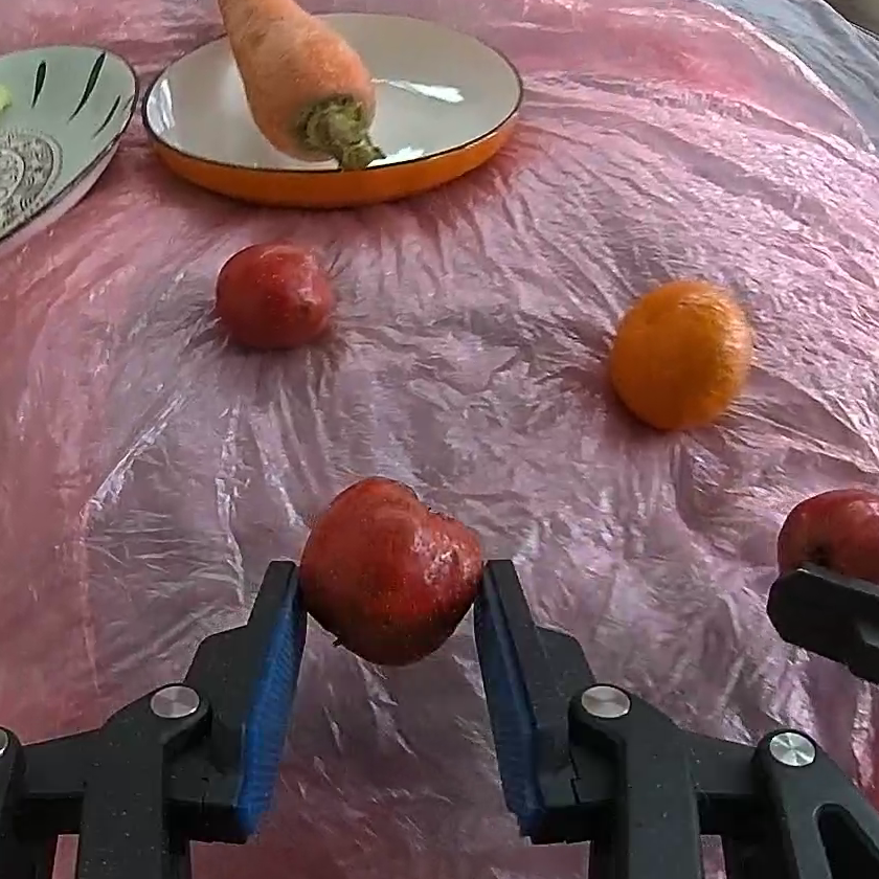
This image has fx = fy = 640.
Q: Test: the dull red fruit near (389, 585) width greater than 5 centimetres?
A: No.
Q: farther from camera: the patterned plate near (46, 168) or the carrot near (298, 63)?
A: Out of the patterned plate near (46, 168) and the carrot near (298, 63), the one further from the camera is the patterned plate.
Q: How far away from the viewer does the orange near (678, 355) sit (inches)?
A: The z-distance from the camera to the orange near (678, 355) is 6.4 inches.
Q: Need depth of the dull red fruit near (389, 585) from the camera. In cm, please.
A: The camera sees the dull red fruit near (389, 585) at a depth of 10.5 centimetres.
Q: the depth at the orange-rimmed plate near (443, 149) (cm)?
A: The orange-rimmed plate near (443, 149) has a depth from the camera of 23.4 centimetres.
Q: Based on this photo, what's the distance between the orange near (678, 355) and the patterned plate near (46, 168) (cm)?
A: The direct distance between the orange near (678, 355) and the patterned plate near (46, 168) works out to 26.9 centimetres.
